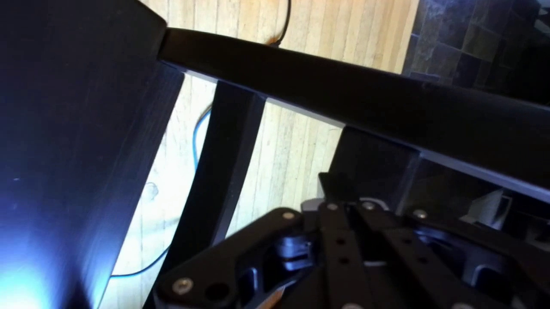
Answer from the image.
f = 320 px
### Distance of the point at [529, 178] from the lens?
The estimated depth of the point at [529, 178] from the camera is 132 mm.

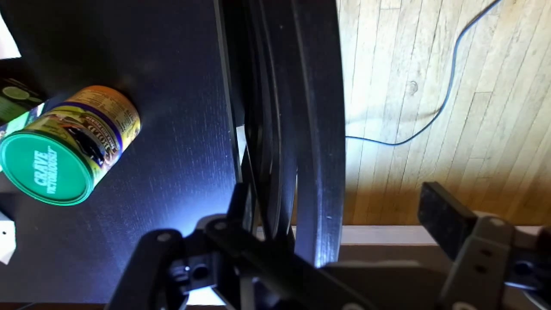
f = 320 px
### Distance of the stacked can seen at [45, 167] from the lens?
The estimated depth of the stacked can seen at [45, 167] from the camera is 309 mm.

